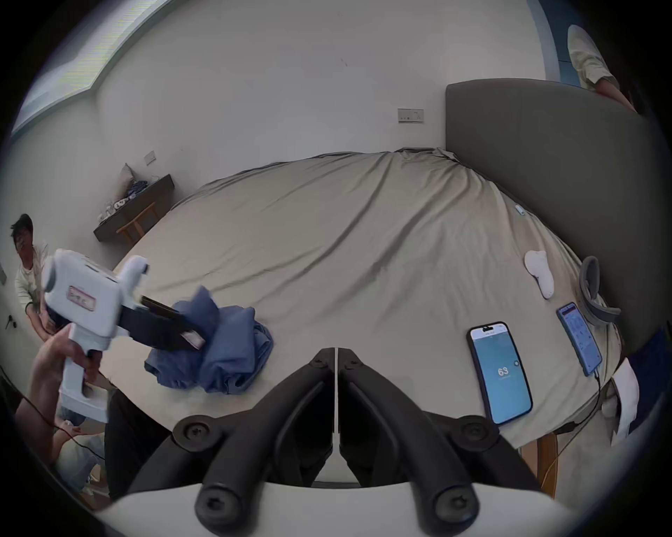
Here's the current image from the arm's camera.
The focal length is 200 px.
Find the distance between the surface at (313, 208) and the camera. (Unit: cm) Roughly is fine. 62 cm
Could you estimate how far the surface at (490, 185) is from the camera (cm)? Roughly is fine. 64 cm
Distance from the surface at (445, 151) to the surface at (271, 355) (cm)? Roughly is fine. 139 cm
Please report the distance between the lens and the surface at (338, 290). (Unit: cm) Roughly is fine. 37 cm
